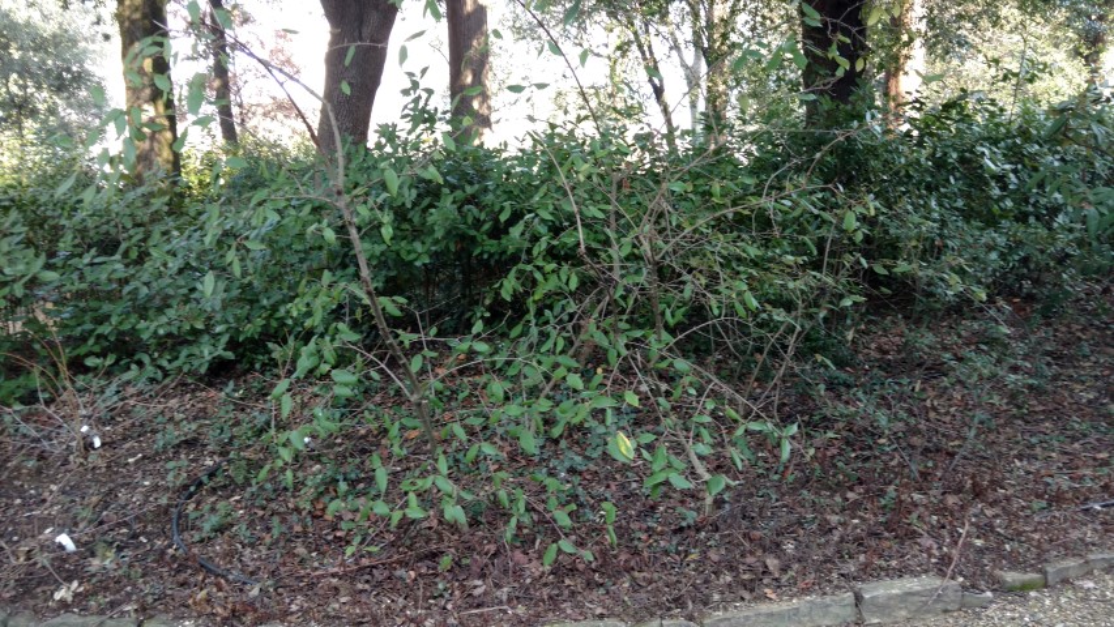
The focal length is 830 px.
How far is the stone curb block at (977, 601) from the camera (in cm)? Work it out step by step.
Endpoints: (961, 600), (992, 600)
True span ~ 15.2 cm
Span in the image = 992 - 961 = 31 px
Depth = focal length * true span / span in the image = 830 * 15.2 / 31 = 407.0 cm
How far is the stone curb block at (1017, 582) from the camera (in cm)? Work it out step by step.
Endpoints: (997, 581), (1045, 581)
True span ~ 23.8 cm
Span in the image = 1045 - 997 = 48 px
Depth = focal length * true span / span in the image = 830 * 23.8 / 48 = 411.5 cm
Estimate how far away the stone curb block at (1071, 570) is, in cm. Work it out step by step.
Endpoints: (1044, 577), (1089, 562)
True span ~ 23.9 cm
Span in the image = sqrt((1089 - 1044)**2 + (577 - 562)**2) = 47 px
Depth = focal length * true span / span in the image = 830 * 23.9 / 47 = 422.1 cm
